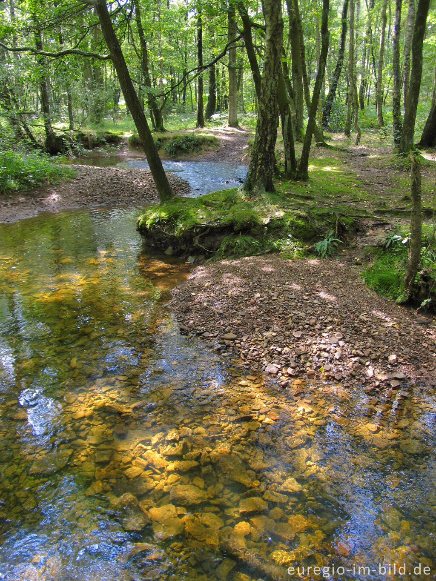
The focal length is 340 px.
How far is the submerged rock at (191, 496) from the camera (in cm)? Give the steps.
Edges: (169, 496), (207, 495)
True size ≈ 30.9 cm
Size in pixels = √((207 - 169)² + (496 - 495)²) = 38 px
Distance = focal length · true size / size in pixels = 340 · 30.9 / 38 = 276.5 cm
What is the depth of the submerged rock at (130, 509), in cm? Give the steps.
Edges: (120, 496), (140, 530)
True size ≈ 30.3 cm
Size in pixels = √((140 - 120)² + (530 - 496)²) = 39 px
Distance = focal length · true size / size in pixels = 340 · 30.3 / 39 = 264.2 cm
